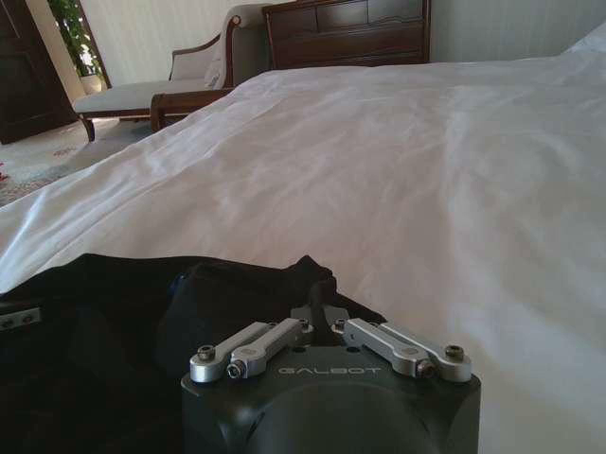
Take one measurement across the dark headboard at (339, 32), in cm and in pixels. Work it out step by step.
Real size: about 111.7 cm
Opposite edges: (269, 35), (429, 30)
Size in pixels = sqrt((429 - 269)^2 + (35 - 30)^2) = 160 px
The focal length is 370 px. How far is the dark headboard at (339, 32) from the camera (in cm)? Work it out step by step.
Depth = focal length * real size / size in pixels = 370 * 111.7 / 160 = 258.3 cm
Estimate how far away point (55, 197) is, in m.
0.582
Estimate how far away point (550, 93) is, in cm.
65.7
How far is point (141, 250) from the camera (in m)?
0.392
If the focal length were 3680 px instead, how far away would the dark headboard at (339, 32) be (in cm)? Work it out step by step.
Depth = focal length * real size / size in pixels = 3680 * 111.7 / 160 = 2569.1 cm
